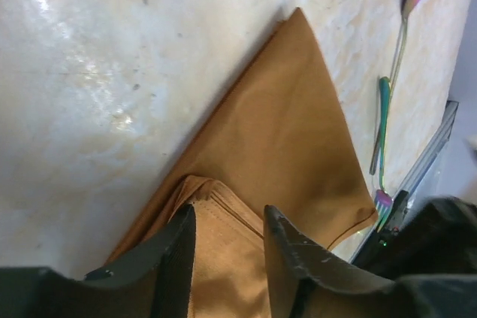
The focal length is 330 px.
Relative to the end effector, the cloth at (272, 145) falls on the right.
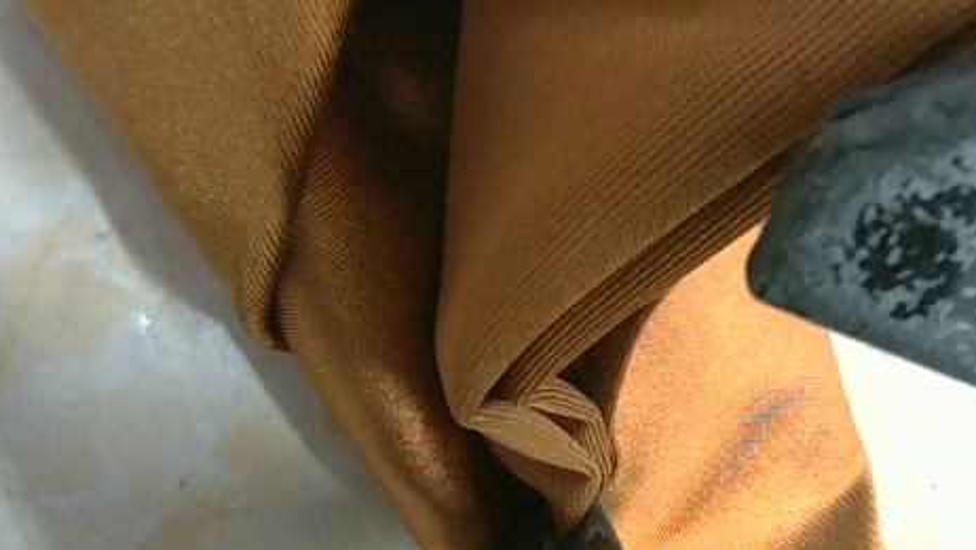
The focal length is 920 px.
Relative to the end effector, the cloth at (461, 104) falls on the left.
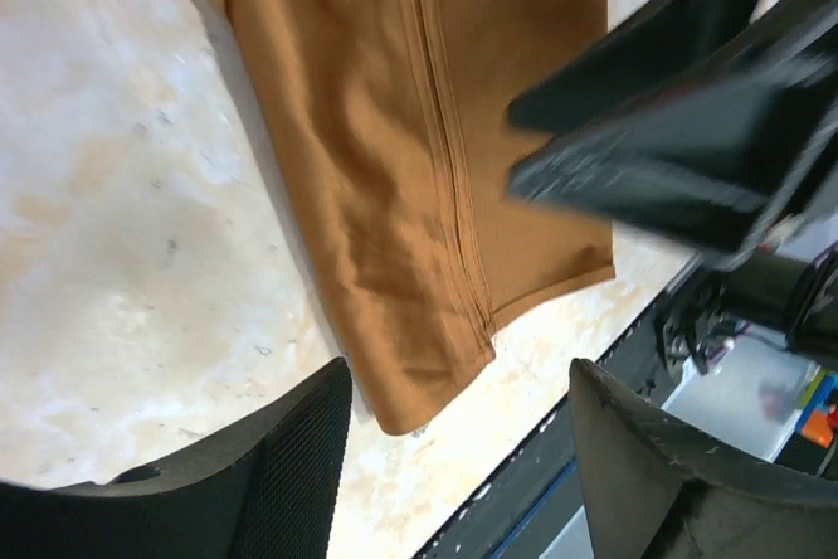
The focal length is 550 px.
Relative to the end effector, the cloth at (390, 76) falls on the left.
